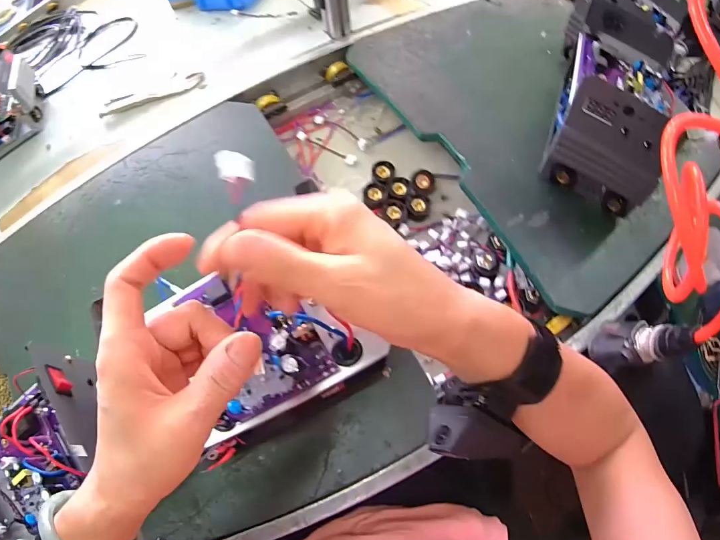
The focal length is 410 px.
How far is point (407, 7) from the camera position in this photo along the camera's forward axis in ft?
2.311

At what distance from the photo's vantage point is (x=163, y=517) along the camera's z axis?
403 mm

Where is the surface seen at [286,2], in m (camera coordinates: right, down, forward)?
(-0.134, -0.566, 0.724)

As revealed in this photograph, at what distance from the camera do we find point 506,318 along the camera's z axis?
213 millimetres

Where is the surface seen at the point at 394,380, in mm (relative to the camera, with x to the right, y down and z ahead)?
(42, 127, 460)

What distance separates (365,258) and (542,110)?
22.64 inches

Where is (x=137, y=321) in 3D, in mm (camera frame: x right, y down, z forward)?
(-106, 26, 175)

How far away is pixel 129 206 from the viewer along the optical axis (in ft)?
1.809

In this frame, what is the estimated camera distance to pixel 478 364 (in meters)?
0.212

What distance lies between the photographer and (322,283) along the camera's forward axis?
178mm

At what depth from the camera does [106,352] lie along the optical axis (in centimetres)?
15.9

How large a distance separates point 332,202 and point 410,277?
0.051 meters

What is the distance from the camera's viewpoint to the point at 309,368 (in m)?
0.321

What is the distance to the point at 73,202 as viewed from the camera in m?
0.563

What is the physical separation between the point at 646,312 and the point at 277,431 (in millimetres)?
542
